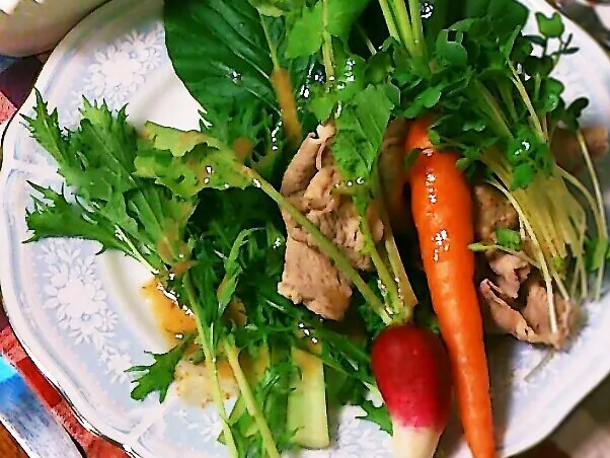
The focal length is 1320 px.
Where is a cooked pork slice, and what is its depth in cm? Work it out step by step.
Location: (333, 225)
Opposite edges: (317, 128), (325, 316)
Size in pixels = sqrt((325 - 317)^2 + (316 - 128)^2) = 188 px
True size: about 6.6 cm
Distance = focal length * true size / size in pixels = 1320 * 6.6 / 188 = 46.3 cm
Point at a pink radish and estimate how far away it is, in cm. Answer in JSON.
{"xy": [412, 391], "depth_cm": 44.2}
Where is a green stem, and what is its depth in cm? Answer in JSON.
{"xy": [219, 398], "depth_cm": 45.2}
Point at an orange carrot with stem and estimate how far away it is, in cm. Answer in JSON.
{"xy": [454, 286], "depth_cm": 46.5}
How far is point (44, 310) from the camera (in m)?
0.471
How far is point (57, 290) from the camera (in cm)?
47.6
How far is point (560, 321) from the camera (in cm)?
47.4
